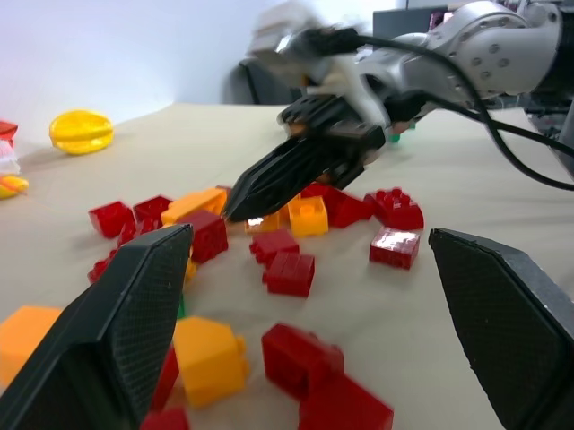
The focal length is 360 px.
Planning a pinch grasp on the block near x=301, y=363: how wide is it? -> 39 millimeters.
